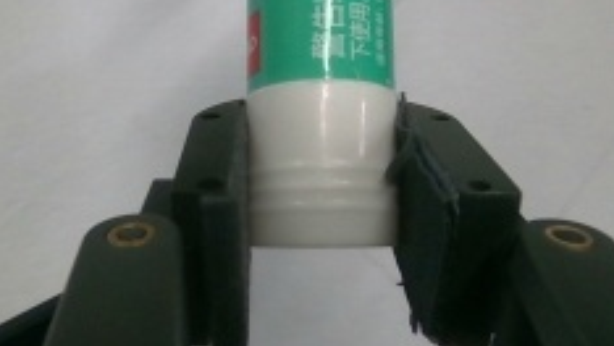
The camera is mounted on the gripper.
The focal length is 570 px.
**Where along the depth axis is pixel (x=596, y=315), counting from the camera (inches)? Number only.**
2.5

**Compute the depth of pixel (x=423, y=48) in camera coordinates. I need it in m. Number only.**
0.199

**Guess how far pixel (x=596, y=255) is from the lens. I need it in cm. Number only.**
7.4

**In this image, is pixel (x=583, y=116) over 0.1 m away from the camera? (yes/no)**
yes

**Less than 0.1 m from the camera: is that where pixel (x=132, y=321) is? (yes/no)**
yes

